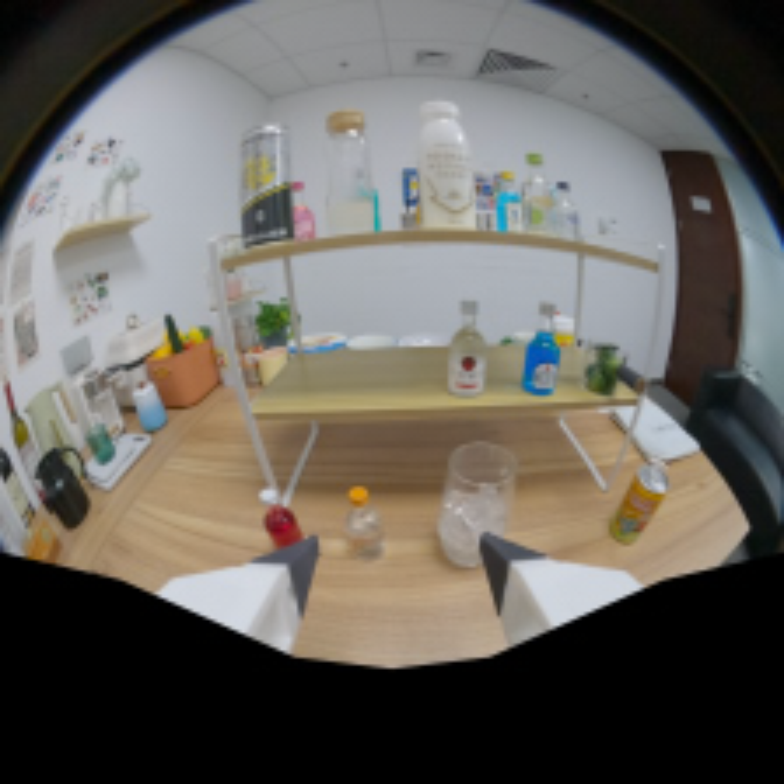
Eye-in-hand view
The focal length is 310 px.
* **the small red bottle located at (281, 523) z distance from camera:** 29 centimeters
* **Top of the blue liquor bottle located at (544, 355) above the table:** 25 centimeters
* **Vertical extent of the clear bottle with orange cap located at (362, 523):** 10 centimeters
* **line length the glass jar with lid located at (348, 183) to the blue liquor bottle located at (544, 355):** 26 centimeters
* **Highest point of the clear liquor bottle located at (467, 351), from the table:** 22 centimeters
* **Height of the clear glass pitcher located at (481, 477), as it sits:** 13 centimeters
